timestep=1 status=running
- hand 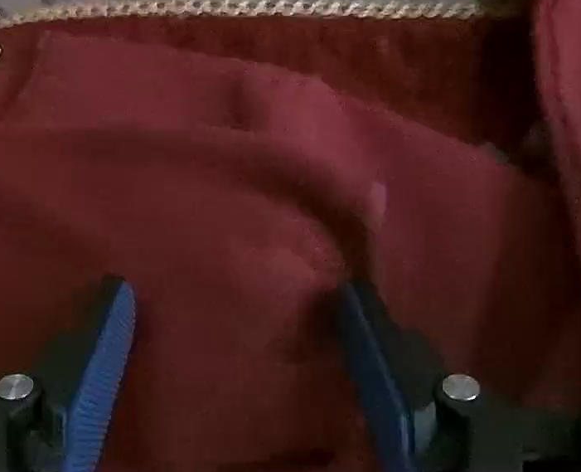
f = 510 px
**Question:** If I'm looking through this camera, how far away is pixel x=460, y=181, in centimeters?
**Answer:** 15.2 cm.

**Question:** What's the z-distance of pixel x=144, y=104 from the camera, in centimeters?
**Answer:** 17.0 cm.

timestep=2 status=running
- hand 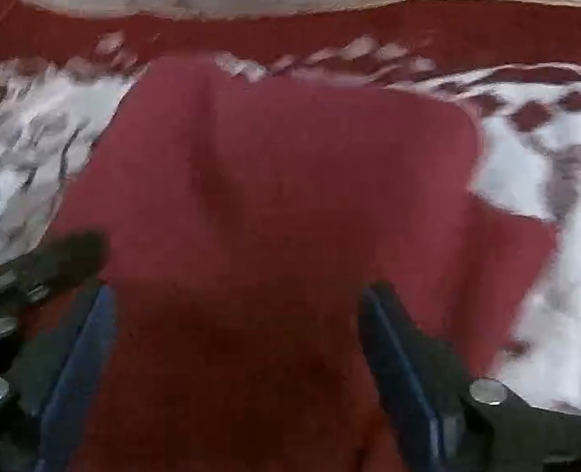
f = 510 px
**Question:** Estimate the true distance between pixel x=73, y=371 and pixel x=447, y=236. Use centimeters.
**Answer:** 13.0 cm.

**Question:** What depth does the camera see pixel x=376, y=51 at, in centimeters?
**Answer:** 34.1 cm.

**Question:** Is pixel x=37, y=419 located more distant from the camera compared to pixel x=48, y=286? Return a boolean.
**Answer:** False

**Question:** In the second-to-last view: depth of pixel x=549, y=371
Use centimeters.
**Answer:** 11.7 cm.

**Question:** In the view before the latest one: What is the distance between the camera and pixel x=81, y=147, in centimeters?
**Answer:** 15.0 cm.

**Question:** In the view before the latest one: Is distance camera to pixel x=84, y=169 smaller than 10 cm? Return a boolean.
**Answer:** False

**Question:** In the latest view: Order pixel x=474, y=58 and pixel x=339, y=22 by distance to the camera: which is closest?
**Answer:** Pixel x=474, y=58.

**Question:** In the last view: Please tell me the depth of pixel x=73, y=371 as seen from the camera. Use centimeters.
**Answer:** 8.8 cm.

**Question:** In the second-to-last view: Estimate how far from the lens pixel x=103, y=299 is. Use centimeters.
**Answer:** 10.6 cm.

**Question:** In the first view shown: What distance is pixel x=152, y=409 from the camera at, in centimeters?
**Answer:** 11.6 cm.

